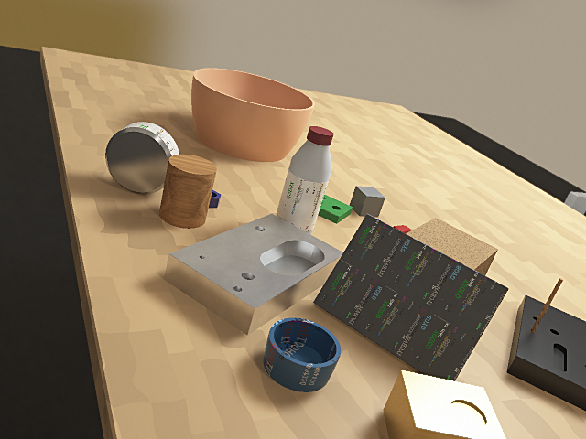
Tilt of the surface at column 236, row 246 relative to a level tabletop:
0 degrees
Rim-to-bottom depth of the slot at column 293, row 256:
0.8in
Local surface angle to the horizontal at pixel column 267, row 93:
83 degrees
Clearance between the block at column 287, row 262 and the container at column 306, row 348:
0.9in
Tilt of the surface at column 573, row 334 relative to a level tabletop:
0 degrees
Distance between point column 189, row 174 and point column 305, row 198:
5.5in
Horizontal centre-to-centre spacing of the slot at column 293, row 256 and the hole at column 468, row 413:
9.5in
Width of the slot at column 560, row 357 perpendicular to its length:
0.5in
